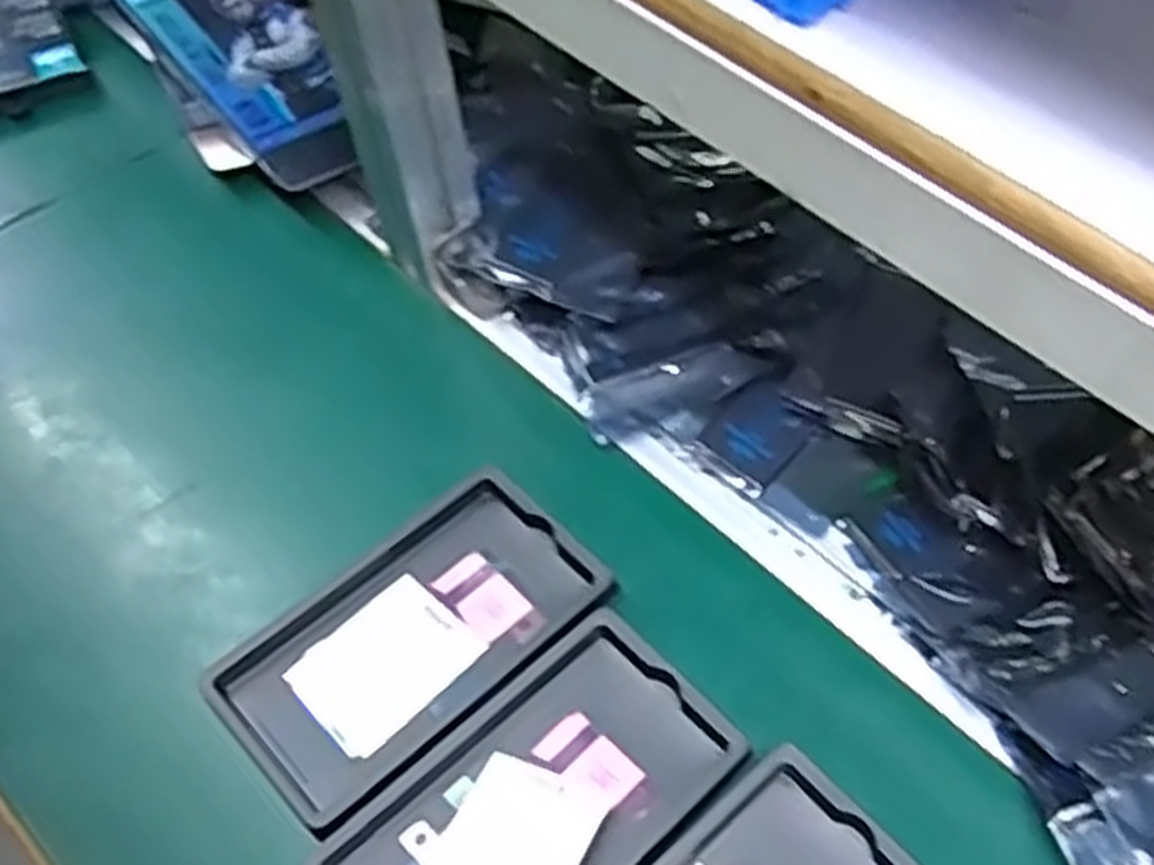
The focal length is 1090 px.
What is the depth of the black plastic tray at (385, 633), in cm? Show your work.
Endpoints: (257, 764), (557, 526)
Physical size ≈ 16.8 cm
Size in the image = √((557 - 257)² + (764 - 526)²) = 383 px
Depth = focal length · physical size / size in the image = 1090 · 16.8 / 383 = 47.8 cm
